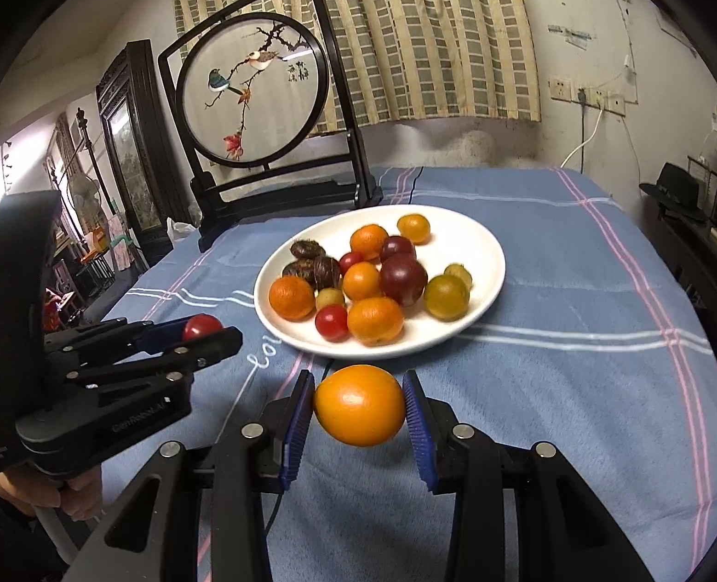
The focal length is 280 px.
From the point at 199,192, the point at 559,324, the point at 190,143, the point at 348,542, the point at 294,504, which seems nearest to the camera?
the point at 348,542

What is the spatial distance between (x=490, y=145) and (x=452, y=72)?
0.314 metres

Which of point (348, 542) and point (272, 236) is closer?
point (348, 542)

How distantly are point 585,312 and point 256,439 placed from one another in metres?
0.277

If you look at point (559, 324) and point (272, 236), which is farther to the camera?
point (272, 236)

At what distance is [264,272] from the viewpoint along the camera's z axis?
306mm

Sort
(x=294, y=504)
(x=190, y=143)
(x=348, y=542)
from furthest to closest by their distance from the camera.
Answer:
(x=190, y=143) → (x=294, y=504) → (x=348, y=542)

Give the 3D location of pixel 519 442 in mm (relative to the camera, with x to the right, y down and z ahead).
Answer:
(103, 95, 140)

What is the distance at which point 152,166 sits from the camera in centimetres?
114.0

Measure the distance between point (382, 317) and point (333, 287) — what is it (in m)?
0.081

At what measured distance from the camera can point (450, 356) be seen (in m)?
0.208

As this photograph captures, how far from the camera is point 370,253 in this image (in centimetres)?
30.8

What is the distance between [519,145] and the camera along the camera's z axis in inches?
32.71

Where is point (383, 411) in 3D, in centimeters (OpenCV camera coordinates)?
(0.9, 4.5, 9.9)

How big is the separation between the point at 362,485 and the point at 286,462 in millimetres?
108

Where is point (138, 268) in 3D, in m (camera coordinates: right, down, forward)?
(-1.560, -0.182, 1.566)

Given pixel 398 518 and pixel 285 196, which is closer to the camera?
pixel 398 518

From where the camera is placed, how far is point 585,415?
0.439ft

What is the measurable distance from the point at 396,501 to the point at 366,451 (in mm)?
40

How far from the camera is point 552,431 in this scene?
0.137 metres

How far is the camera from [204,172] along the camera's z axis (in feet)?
1.655

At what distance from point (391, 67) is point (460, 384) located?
1068mm

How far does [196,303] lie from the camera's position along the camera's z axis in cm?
35.5
